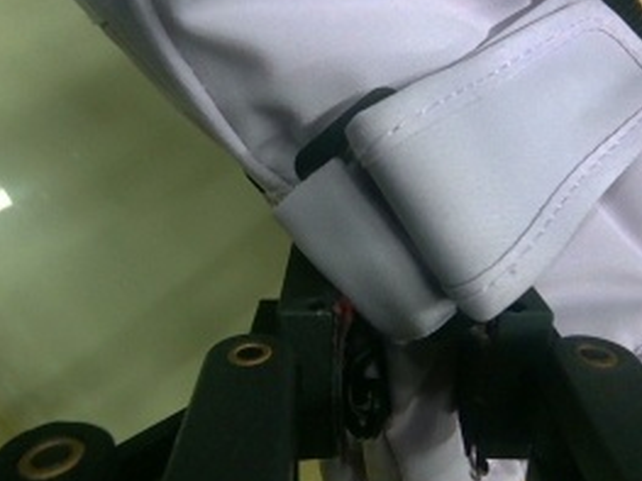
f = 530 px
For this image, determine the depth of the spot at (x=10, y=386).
About 18.4 centimetres.
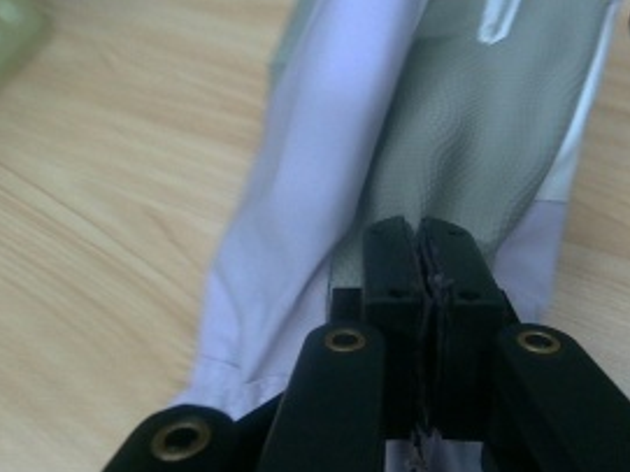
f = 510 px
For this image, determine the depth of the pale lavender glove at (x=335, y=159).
About 12.2 centimetres.
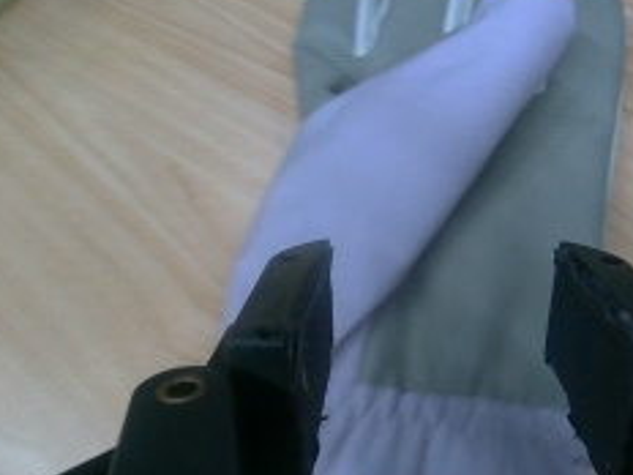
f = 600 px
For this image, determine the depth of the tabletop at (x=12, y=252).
About 21.4 centimetres.
